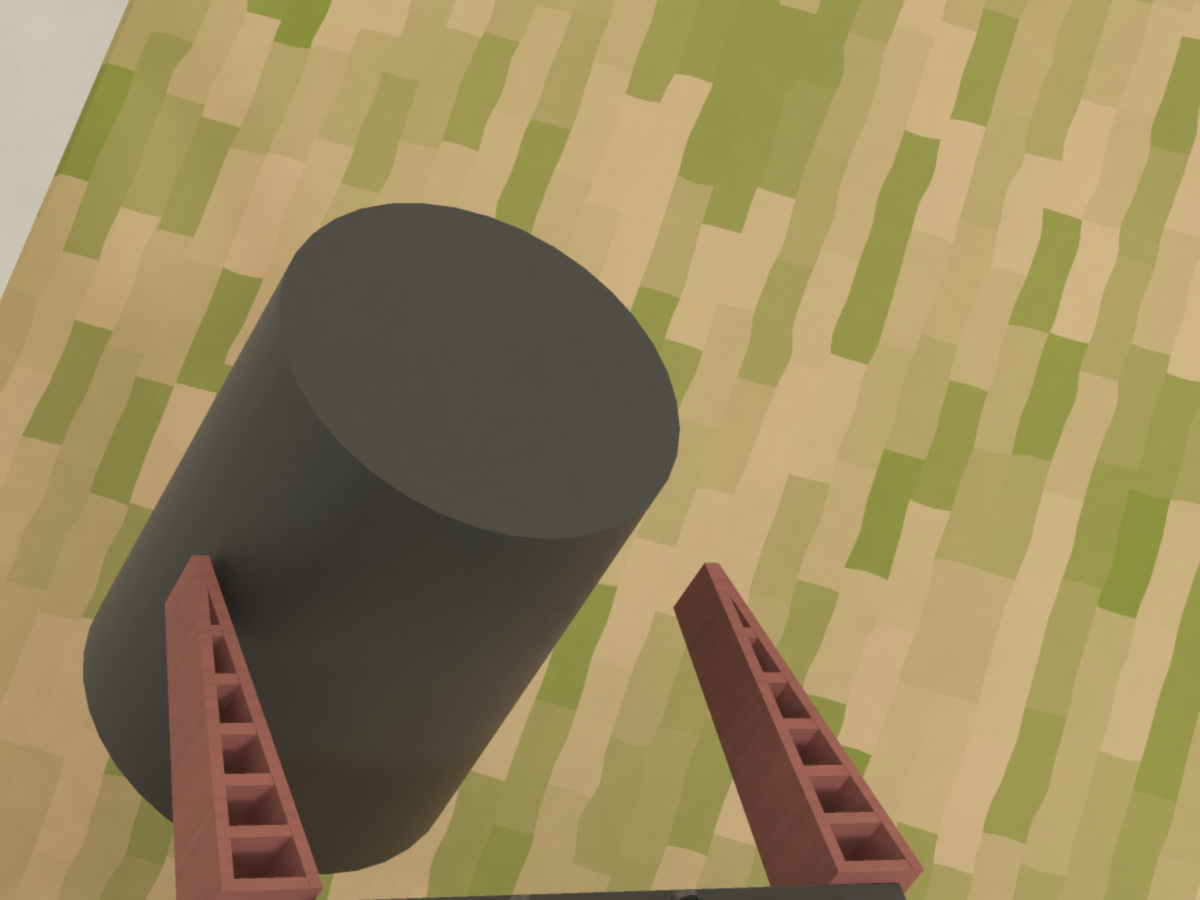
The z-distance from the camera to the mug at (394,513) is 723mm.
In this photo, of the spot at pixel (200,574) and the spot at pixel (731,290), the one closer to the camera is the spot at pixel (200,574).
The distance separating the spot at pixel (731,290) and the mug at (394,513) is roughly 224mm.
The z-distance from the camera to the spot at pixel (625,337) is 769mm.
